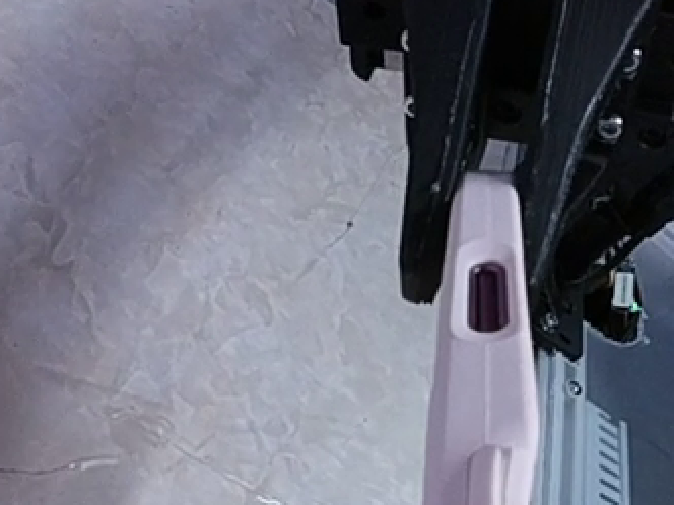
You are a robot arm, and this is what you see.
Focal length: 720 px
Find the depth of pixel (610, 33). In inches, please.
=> It's about 5.1 inches away.
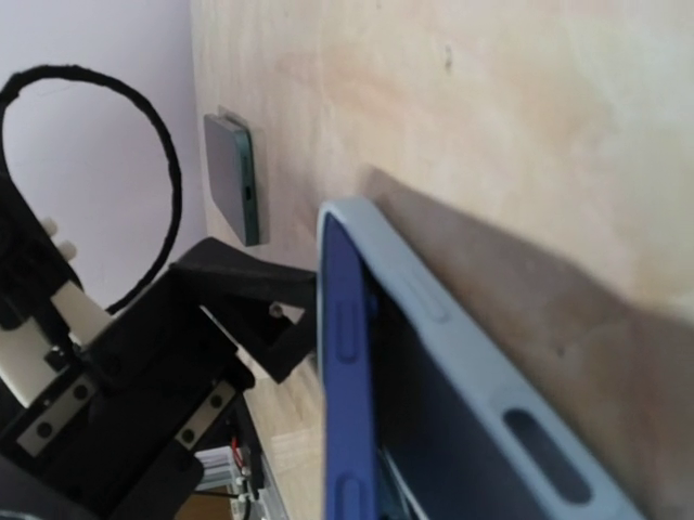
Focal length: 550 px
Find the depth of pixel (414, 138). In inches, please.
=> It's about 4.7 inches away.
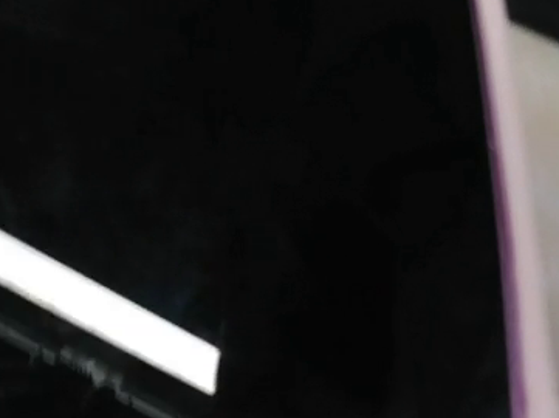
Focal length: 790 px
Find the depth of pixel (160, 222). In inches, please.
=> It's about 3.2 inches away.
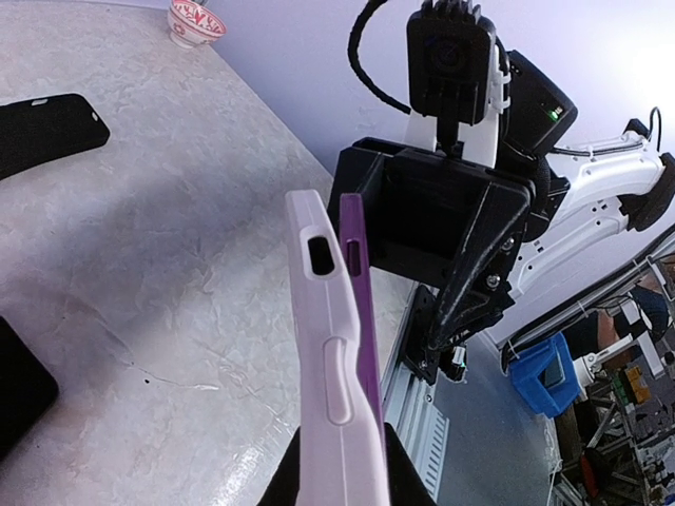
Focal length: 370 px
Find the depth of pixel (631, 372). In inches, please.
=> It's about 114.9 inches away.
